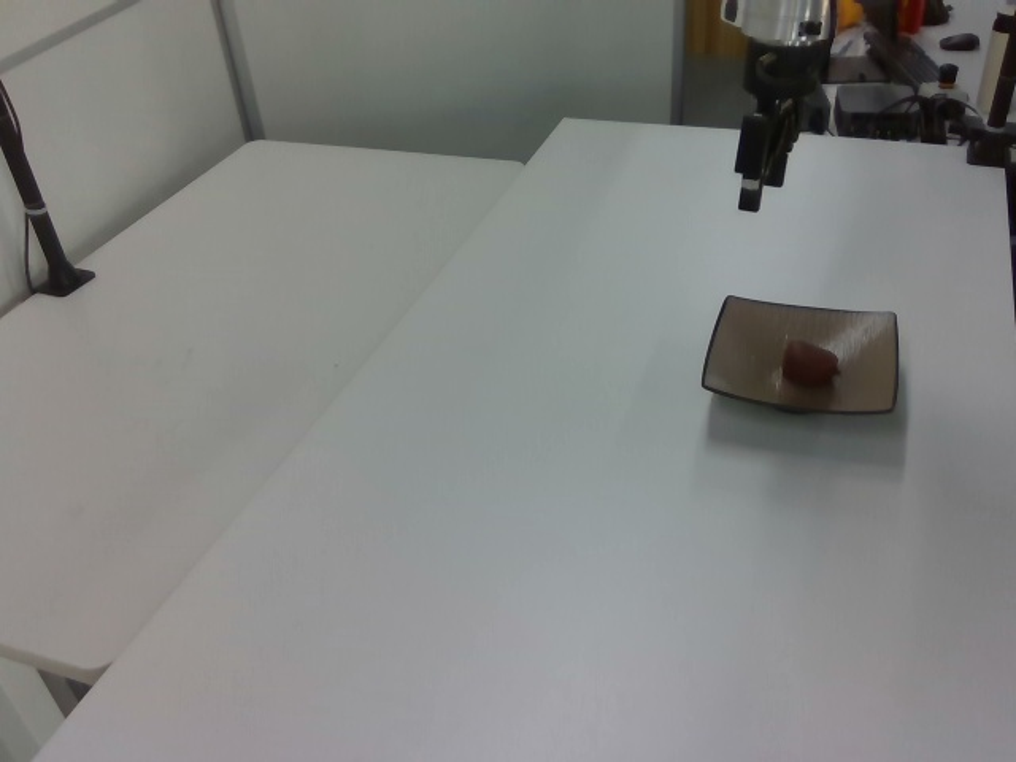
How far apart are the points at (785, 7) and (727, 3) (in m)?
0.105
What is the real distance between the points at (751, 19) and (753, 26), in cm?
0.6
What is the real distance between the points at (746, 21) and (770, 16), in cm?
3.2
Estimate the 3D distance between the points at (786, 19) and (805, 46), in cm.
4.2
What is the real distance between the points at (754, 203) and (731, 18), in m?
0.195
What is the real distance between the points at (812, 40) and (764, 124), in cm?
8.9
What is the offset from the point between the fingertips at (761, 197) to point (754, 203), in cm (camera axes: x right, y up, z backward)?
-2.0, -1.6, 4.9
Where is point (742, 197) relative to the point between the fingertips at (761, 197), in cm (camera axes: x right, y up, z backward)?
-3.3, -0.9, 4.8
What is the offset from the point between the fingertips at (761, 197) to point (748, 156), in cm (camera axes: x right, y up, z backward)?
-2.9, 3.1, 6.0
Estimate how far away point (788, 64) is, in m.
0.954
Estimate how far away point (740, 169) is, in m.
0.982
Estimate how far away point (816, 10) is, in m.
0.924
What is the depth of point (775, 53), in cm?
97.7
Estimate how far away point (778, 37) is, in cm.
93.8
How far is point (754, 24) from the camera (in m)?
0.949
